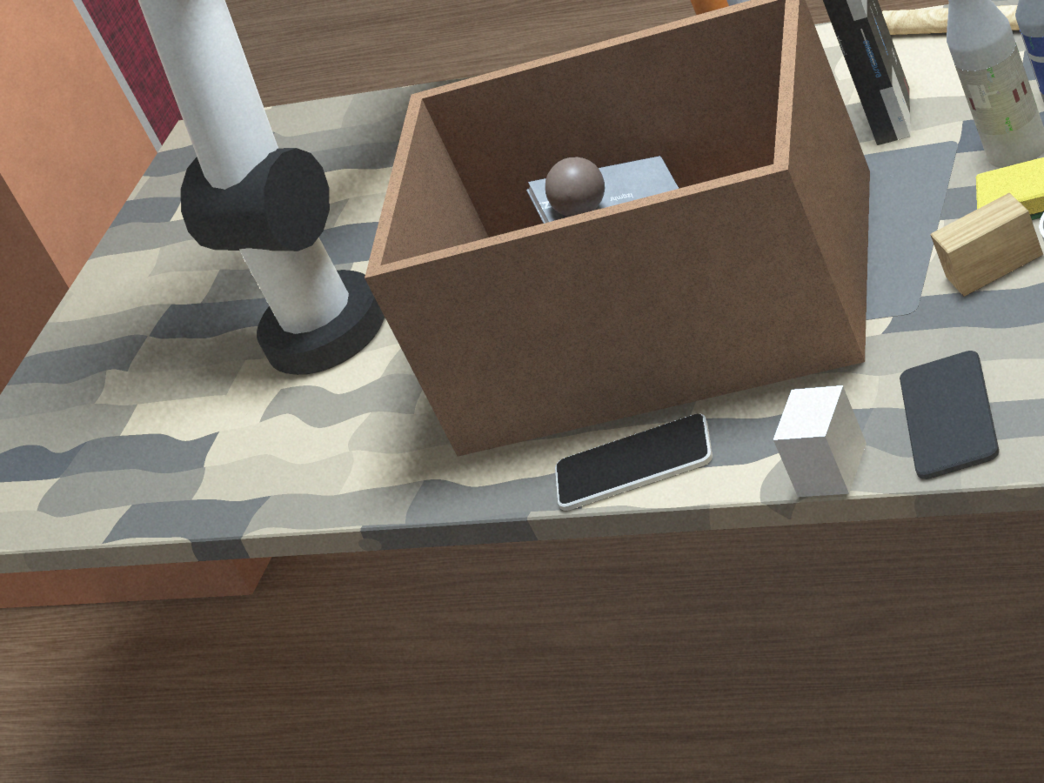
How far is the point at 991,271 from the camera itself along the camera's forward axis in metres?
2.554

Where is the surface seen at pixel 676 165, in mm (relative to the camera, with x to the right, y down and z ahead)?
(152, -222, 2776)

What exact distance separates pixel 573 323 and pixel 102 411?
65.0cm

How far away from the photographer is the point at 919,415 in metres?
2.442

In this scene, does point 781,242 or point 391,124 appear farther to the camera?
point 391,124

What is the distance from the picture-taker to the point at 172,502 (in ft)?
9.154

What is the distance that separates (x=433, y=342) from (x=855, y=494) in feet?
1.398

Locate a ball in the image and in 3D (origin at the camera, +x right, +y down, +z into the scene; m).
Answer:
(574, 186), at (0.049, -0.191, 2.641)

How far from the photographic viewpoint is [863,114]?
2855 mm

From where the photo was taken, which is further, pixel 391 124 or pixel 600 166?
pixel 391 124

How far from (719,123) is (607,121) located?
0.108 metres

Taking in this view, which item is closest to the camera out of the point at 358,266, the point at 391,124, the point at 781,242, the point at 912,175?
the point at 781,242

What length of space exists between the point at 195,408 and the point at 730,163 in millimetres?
607

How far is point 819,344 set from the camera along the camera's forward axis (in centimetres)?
253.5

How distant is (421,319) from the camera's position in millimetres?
2567

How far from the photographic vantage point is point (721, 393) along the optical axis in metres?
2.583

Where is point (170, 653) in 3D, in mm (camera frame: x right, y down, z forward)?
(-457, 341, 3677)

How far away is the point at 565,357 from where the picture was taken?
2576 mm
